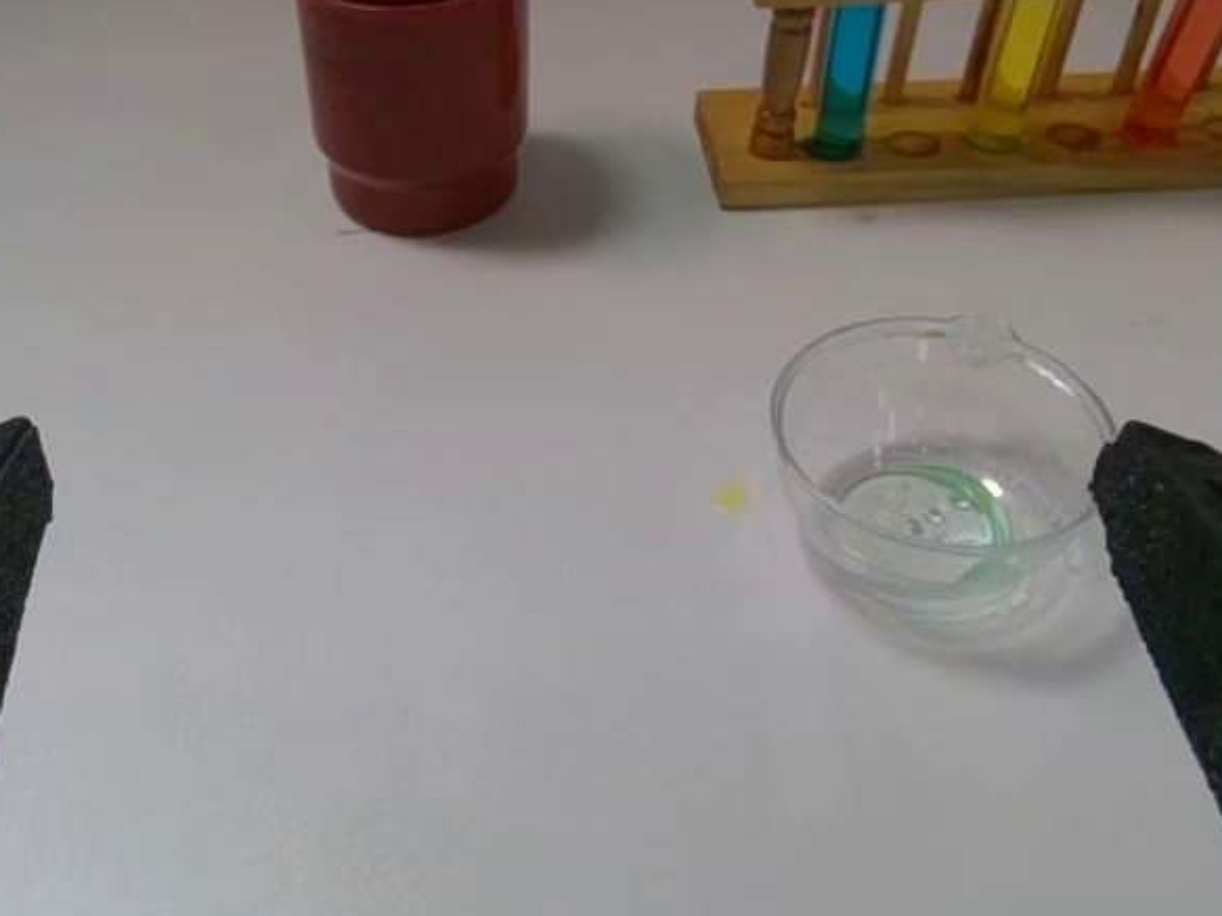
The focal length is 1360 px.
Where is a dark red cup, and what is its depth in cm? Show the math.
Pixel: (386, 143)
Opposite edges: (307, 69), (525, 69)
Span in the image = 525 - 307 = 218 px
True span ≈ 7.3 cm
Distance from the camera = focal length × true span / span in the image = 1360 × 7.3 / 218 = 45.5 cm
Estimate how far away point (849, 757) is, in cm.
33.0
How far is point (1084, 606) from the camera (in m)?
0.359
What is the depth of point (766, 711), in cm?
34.1
